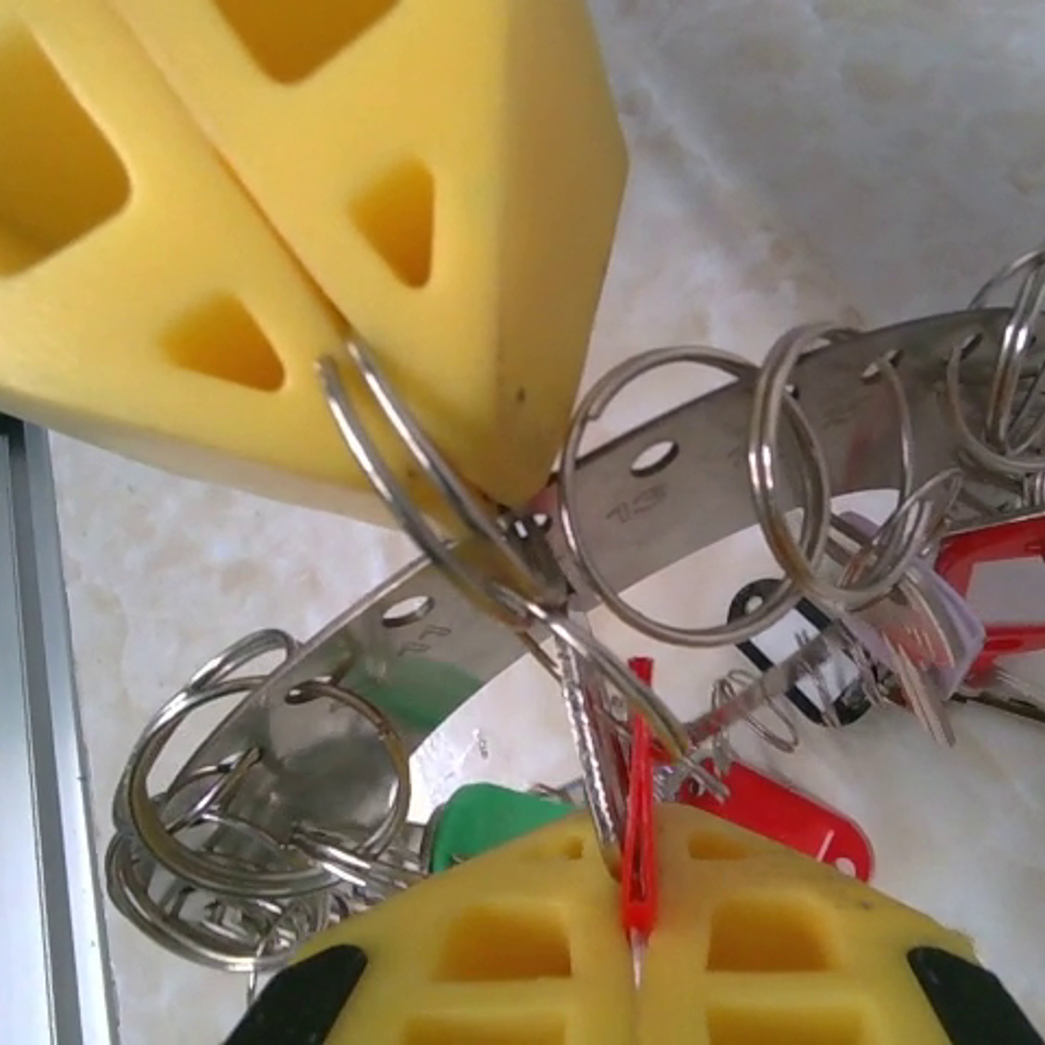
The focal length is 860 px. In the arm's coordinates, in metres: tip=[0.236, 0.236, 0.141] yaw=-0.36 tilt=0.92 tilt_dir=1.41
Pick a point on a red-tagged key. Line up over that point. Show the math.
Red-tagged key: at (638, 841)
Going straight down, the gripper lands at: (773, 897)
Error right in the image ≈ 0.004 m
Error up in the image ≈ 0.000 m
Image right, in the arm's axes = (cos(yaw), sin(yaw)) = (cos(-0.36), sin(-0.36)) = (0.936, -0.352)
Image up, in the arm's axes = (-sin(yaw), cos(yaw)) = (0.352, 0.936)
Move = error right · image right + error up · image up = 0.004 · (0.936, -0.352) + 0.000 · (0.352, 0.936) = (0.004, -0.001) m
New position = tip + move = (0.236, 0.236) + (0.004, -0.001) = (0.240, 0.235) m
Length of the move = √(0.004² + (-0.001)²) = 0.004 m
Lined up before the move (within 0.02 m)? 0.004 < 0.02, so yes
